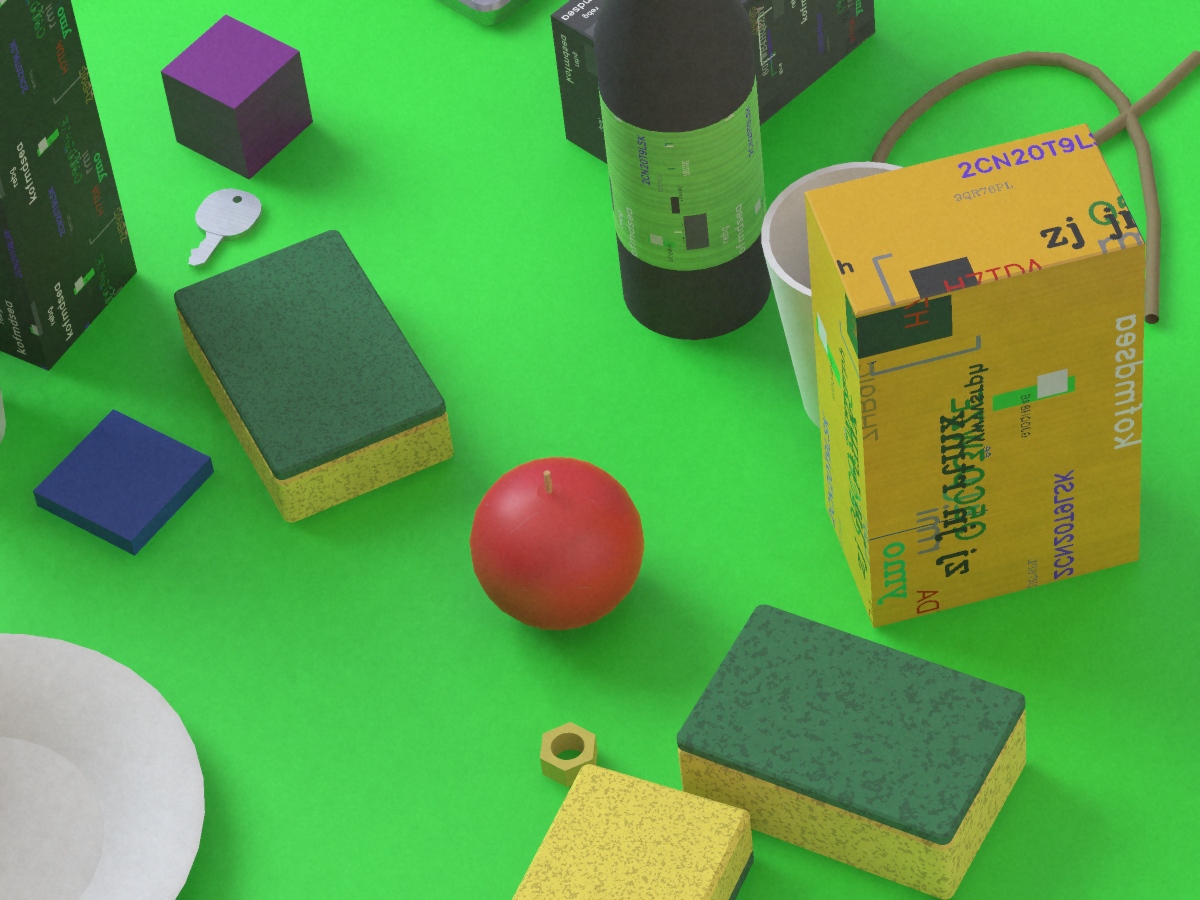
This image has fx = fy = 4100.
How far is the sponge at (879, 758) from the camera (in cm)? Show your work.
Actual span ≈ 11.3 cm
Endpoints: (703, 693), (1002, 804)
Span in pixels = √((1002 - 703)² + (804 - 693)²) = 319 px
Distance from the camera = focal length × actual span / span in pixels = 4100 × 11.3 / 319 = 145.2 cm
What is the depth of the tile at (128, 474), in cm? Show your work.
Actual span ≈ 5.1 cm
Endpoints: (79, 527), (166, 436)
Span in pixels = √((166 - 79)² + (527 - 436)²) = 126 px
Distance from the camera = focal length × actual span / span in pixels = 4100 × 5.1 / 126 = 166.0 cm
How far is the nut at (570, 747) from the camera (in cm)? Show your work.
Actual span ≈ 2.2 cm
Endpoints: (554, 780), (580, 727)
Span in pixels = √((580 - 554)² + (780 - 727)²) = 59 px
Distance from the camera = focal length × actual span / span in pixels = 4100 × 2.2 / 59 = 152.9 cm
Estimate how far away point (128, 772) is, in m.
1.496
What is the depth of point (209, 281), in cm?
162.7
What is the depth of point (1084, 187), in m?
1.424
